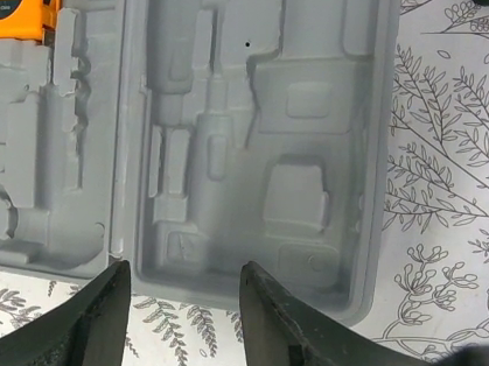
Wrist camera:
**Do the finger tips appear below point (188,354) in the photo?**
No.

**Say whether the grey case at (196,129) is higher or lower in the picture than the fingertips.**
Higher.

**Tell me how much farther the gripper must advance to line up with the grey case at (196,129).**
9.9 centimetres.

